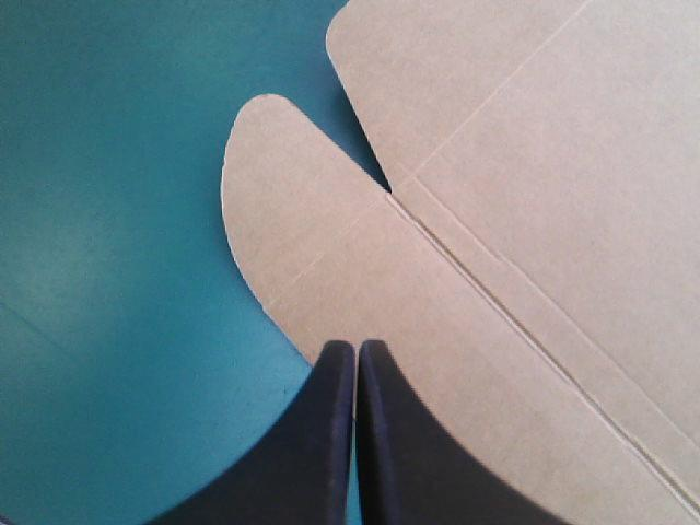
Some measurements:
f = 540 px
Comparing the spot at (53, 107) with the spot at (305, 415), the nearer to the camera is the spot at (305, 415).
Comparing the spot at (590, 279) with the spot at (54, 302), the nearer to the camera is the spot at (590, 279).
Comparing the spot at (572, 58) with the spot at (444, 491), the nearer to the camera is the spot at (444, 491).
The estimated distance from the spot at (53, 107) to the spot at (444, 491) is 36 cm.
